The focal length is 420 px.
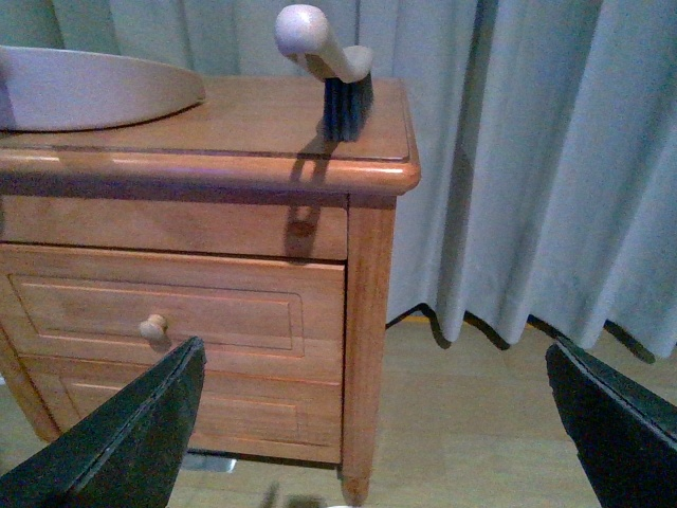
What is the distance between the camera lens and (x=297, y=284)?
0.390 meters

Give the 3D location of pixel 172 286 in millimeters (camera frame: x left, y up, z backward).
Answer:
(160, -26, -405)

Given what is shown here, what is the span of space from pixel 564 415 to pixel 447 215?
0.743m

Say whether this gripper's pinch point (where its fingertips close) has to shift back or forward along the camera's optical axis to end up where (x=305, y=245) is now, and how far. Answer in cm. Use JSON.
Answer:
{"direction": "forward", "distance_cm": 26.7}

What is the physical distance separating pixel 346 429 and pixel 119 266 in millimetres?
305

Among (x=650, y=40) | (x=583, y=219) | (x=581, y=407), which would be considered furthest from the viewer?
(x=583, y=219)

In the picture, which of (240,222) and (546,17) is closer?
(240,222)

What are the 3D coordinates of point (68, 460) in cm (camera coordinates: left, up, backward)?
(4.1, -3.1, -6.3)

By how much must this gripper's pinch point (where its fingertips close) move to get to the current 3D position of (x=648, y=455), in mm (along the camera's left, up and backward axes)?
(-46, -11, 28)

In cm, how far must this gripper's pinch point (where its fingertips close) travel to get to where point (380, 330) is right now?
30.9

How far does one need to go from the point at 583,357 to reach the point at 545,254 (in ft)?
2.597

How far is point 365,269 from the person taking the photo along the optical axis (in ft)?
1.195

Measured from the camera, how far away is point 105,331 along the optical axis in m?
0.455

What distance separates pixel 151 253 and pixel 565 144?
2.049ft

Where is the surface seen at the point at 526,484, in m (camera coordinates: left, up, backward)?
(-0.287, -0.346, -0.640)

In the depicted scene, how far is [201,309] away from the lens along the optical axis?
0.416 meters

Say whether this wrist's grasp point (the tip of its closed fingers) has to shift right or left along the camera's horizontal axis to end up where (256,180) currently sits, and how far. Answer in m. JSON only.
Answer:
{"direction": "left", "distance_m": 0.069}

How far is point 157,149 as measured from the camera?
0.322 m

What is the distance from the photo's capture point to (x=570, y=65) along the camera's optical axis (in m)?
0.643

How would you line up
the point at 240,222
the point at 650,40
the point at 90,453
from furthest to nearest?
the point at 650,40
the point at 240,222
the point at 90,453

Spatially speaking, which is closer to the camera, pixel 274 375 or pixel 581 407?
pixel 581 407

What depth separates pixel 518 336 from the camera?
869 mm

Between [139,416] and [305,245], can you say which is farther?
[305,245]

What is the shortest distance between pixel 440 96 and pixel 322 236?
44.3cm

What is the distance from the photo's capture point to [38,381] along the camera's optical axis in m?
0.523

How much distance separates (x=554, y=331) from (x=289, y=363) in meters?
0.723

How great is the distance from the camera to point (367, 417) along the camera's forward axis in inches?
18.67
